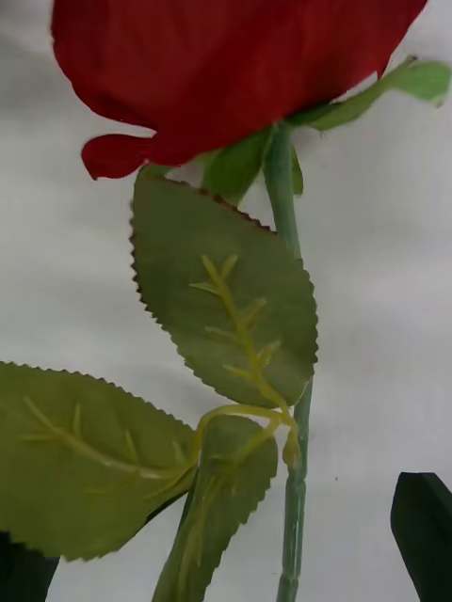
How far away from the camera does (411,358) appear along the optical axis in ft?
0.427

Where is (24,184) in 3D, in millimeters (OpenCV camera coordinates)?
(-71, -42, 131)

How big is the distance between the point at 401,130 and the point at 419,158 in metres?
0.010

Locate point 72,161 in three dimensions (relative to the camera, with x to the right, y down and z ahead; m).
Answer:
(-0.051, -0.049, 0.127)

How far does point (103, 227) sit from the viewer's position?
0.432 ft

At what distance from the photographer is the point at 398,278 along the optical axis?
0.124 m

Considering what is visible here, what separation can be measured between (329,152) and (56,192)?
0.094m

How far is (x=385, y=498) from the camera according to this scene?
14.4 centimetres

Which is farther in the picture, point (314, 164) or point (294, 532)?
point (294, 532)

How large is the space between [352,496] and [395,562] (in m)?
0.036

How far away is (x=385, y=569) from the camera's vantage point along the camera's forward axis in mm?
152

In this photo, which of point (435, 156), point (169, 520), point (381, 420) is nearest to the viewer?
point (435, 156)

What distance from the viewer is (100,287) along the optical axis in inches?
5.39

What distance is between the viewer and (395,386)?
0.133m

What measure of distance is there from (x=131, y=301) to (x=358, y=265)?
3.20 inches

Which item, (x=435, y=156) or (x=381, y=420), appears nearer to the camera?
(x=435, y=156)

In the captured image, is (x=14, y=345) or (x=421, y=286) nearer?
(x=421, y=286)

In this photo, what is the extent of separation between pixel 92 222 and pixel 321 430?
4.51 inches

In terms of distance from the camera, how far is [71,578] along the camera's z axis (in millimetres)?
172

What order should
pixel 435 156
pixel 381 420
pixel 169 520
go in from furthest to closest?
pixel 169 520 → pixel 381 420 → pixel 435 156

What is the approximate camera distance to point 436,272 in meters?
0.123

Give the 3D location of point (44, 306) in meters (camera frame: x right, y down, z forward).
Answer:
(-0.068, 0.001, 0.141)

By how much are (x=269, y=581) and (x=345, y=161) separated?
0.570 ft
